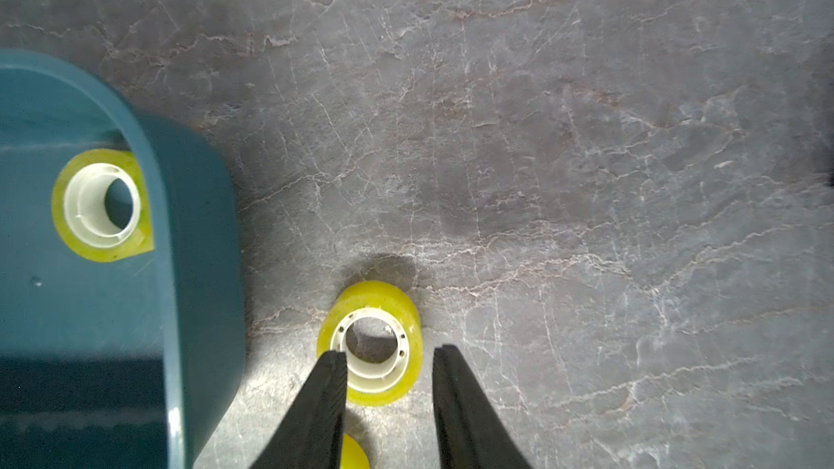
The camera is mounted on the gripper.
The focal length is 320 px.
Q1. In a horizontally flipped copy of this image, which side of the tape roll at x=105, y=243 would the yellow roll at x=354, y=463 be on, left or right?
A1. Left.

Q2. Suppose the tape roll at x=105, y=243 is centered in the frame; which way should the camera turn to center the yellow roll at x=354, y=463 instead, right or left?
A2. Right.

